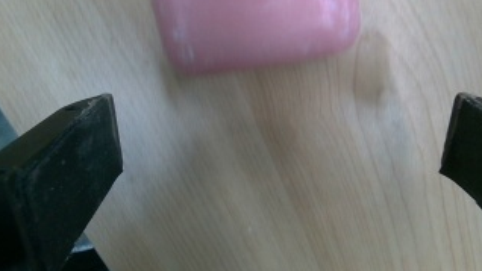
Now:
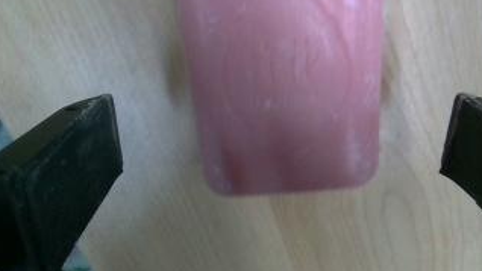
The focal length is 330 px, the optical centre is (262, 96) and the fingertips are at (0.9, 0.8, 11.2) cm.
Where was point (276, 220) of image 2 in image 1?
[262, 134]
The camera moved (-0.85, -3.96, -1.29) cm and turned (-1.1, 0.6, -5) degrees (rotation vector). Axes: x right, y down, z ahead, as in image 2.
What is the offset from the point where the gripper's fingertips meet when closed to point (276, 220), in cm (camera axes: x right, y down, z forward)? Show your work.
In image 1: (262, 134)
Lens distortion: small
With the camera's turn undone = (262, 134) rotated by (1.1, -0.6, 5) degrees = (256, 127)
Parallax in y = 127 - 220 = -93 px
Pixels from centre = 127 - 96 = 31 px
Depth = (focal length * move down - pixels from centre * move ahead) / parallax = (330 * (-3.96) - 31 * (-1.29)) / (-93) = (-1306.8 - (-39.99)) / (-93) = -1266.81 / (-93) = 13.6 cm
Right of the camera = (x - centre x) * depth / focal length = (276 - 262) * 13.6 / 330 = 0.6 cm
Down from the camera = (y - centre y) * depth / focal length = (220 - 96) * 13.6 / 330 = 5.1 cm
From the fingertips = (right, down, depth) - fingertips = (0.6, 5.1, 13.6) - (0.9, 0.8, 11.2) = (-0.3, 4.3, 2.4) cm
Between the fingers? no
